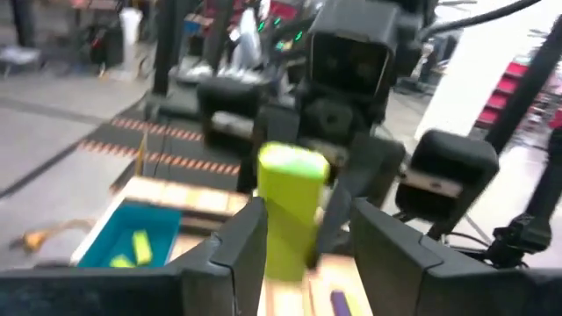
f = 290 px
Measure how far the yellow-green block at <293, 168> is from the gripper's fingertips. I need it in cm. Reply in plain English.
The yellow-green block at <293, 168> lies roughly 2 centimetres from the fingertips.

